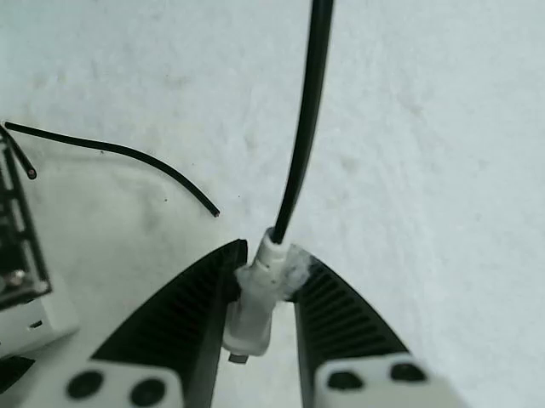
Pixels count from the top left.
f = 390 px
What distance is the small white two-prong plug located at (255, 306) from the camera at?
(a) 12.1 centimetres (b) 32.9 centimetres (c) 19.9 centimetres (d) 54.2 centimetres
(a) 12.1 centimetres
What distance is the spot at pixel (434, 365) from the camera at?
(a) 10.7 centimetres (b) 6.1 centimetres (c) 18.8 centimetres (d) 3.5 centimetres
(c) 18.8 centimetres
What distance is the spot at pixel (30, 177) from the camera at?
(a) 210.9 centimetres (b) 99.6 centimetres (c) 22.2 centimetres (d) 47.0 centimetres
(c) 22.2 centimetres
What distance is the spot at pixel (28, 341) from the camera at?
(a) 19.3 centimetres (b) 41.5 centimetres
(a) 19.3 centimetres
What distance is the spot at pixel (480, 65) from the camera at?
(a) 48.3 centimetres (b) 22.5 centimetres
(b) 22.5 centimetres
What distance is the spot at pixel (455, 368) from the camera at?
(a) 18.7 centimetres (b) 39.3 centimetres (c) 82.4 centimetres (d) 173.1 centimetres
(a) 18.7 centimetres
